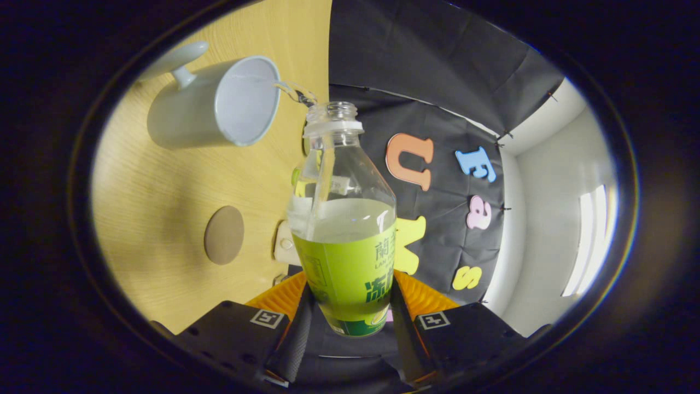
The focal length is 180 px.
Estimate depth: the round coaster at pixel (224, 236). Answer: 20.4 centimeters, roughly.
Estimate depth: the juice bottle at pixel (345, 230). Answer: 8.2 centimeters, roughly.
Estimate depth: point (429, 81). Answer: 72.2 centimeters, roughly.
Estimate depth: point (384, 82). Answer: 78.3 centimeters, roughly.
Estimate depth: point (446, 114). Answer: 93.4 centimeters, roughly.
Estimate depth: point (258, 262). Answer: 34.0 centimeters, roughly.
